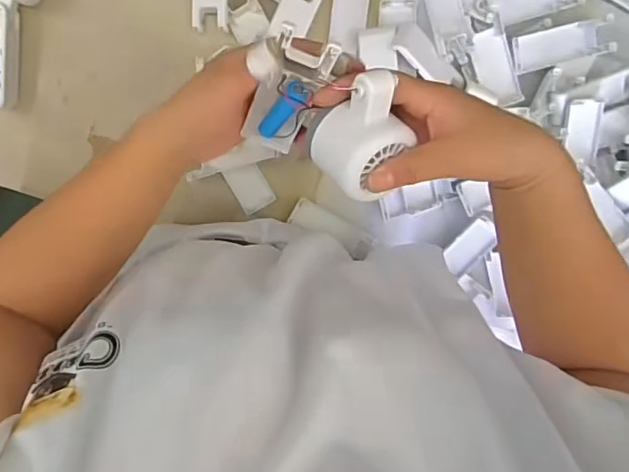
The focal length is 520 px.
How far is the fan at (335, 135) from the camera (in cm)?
34.6
